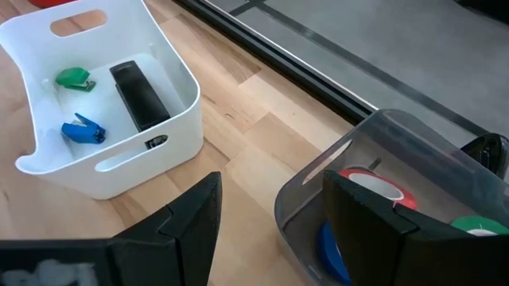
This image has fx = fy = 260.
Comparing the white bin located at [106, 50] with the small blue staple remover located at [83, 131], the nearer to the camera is the small blue staple remover.
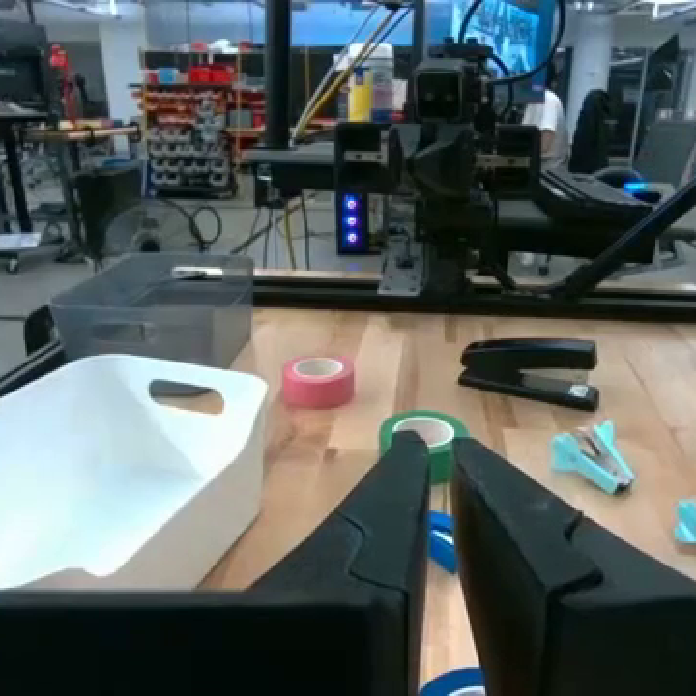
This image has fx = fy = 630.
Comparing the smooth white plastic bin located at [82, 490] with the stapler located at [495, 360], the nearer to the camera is the smooth white plastic bin.
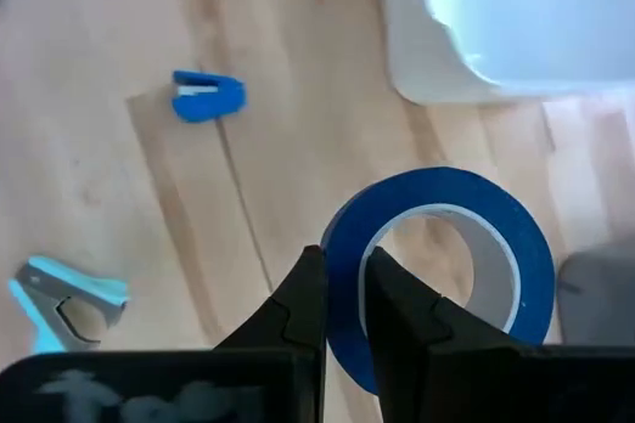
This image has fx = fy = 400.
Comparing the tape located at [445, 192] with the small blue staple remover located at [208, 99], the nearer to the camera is the tape.
